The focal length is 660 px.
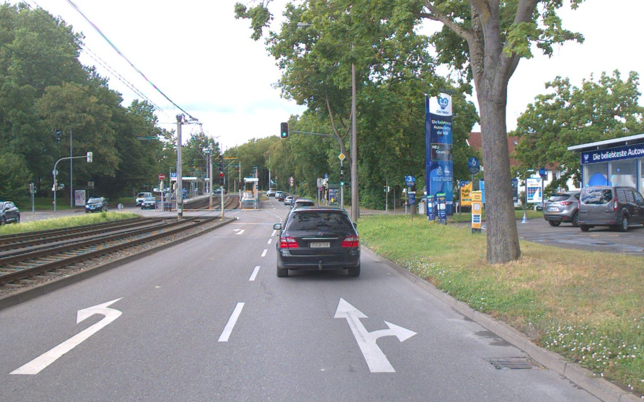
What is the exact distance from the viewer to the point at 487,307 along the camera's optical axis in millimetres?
8970

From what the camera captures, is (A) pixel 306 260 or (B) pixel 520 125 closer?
(A) pixel 306 260

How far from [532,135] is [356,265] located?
138 ft

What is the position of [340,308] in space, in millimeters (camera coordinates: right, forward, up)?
(277, 9877, -1531)

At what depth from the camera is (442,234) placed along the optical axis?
70.5ft

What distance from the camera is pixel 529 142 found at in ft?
172

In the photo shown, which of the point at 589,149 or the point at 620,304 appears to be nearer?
the point at 620,304

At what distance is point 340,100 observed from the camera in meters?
44.2

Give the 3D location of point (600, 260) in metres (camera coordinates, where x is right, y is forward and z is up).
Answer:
(4.88, 11.45, -1.00)

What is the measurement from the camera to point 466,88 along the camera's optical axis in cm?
1779

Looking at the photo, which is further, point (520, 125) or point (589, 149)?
point (520, 125)

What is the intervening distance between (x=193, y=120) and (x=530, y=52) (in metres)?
42.1

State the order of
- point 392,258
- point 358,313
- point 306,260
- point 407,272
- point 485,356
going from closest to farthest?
point 485,356, point 358,313, point 306,260, point 407,272, point 392,258

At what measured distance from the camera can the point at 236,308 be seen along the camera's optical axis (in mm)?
9979

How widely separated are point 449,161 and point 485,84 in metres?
28.4

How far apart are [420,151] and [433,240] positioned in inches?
1015

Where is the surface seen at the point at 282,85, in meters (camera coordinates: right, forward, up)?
(-2.52, 42.12, 6.98)

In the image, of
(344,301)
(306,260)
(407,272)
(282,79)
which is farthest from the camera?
(282,79)

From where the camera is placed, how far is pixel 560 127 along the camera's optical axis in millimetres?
49154

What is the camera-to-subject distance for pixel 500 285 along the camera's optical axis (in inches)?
404

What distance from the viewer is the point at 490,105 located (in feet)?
42.0

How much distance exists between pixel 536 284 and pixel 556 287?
2.43 ft

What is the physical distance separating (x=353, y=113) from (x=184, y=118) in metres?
15.5
